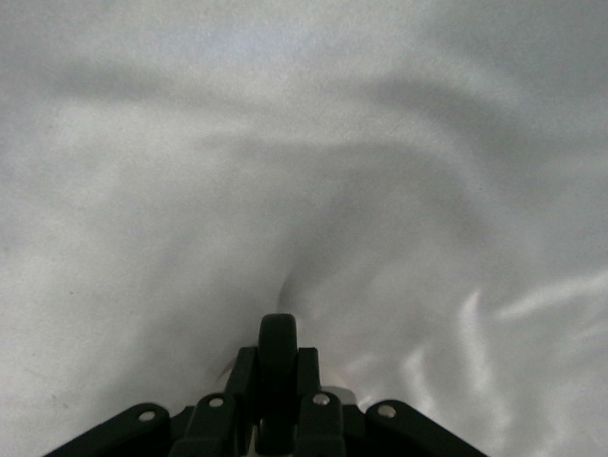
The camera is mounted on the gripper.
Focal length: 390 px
Guess how far the surface at (514, 239) is from the lens.
Answer: 7.5 in
Judge whether the surface at (455, 405) lies more than 21 in away from the camera.
Answer: no
From this vantage point, how far off is the surface at (463, 57)?
Answer: 6.5 in
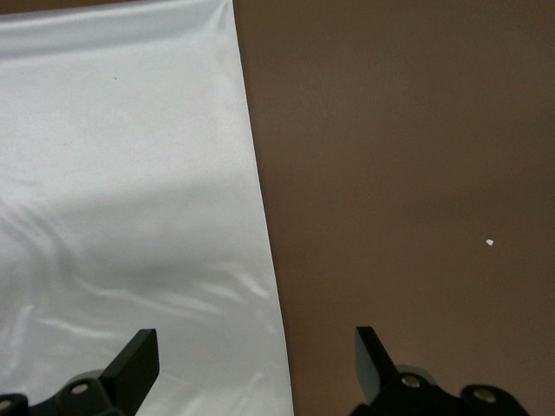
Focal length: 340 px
Guess how far the surface at (192, 217) is from the lens.
Answer: 16.8 in
Judge whether the surface at (412, 224) lies more than 40 in away from the camera.
Answer: no
From this vantage point, how far off is the surface at (454, 368)?
Answer: 19.5 in
